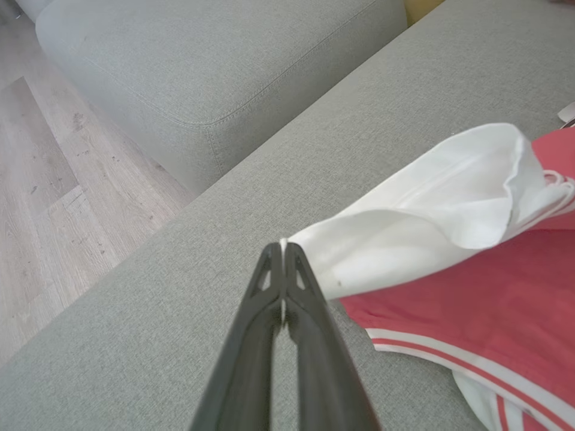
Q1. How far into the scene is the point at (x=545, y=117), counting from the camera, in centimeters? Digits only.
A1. 27.0

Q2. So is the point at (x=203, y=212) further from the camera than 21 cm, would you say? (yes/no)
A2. Yes

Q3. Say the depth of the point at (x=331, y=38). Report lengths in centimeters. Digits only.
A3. 51.4

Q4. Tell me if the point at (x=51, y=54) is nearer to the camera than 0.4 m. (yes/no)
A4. No

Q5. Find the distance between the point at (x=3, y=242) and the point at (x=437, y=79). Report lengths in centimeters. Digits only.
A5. 121.9

